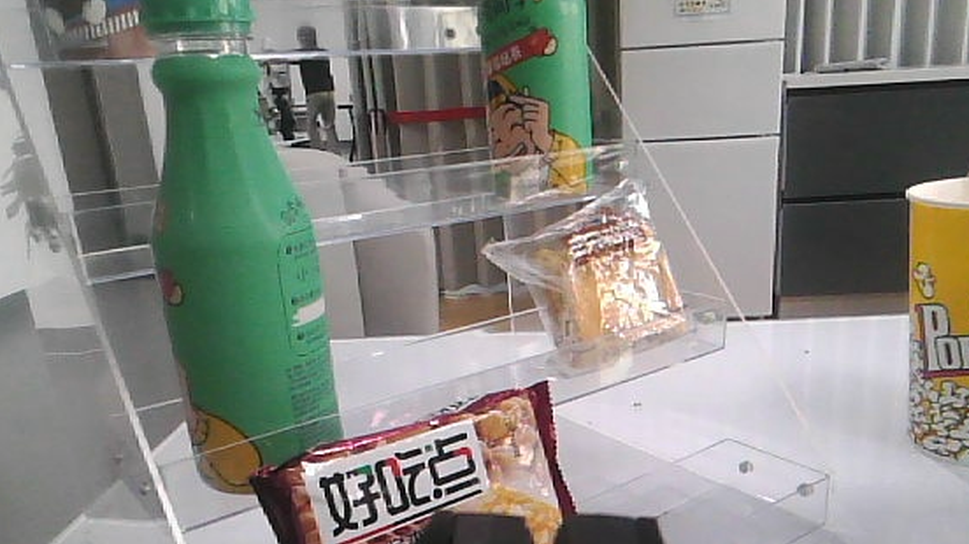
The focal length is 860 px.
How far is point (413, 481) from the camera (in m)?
0.364
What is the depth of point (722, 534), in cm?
51.9
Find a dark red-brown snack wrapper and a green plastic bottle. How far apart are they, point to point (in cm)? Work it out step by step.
Dark red-brown snack wrapper: pixel (351, 502), depth ≈ 34.8 cm
Green plastic bottle: pixel (234, 230), depth ≈ 34.3 cm
Offset in the image plane ≈ 11.8 cm
Depth offset = 34.8 − 34.3 = 0.5 cm
Distance = √(offset in the image plane² + depth offset²) = √(11.8² + 0.5²) = 11.8 cm
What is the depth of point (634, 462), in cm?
62.0
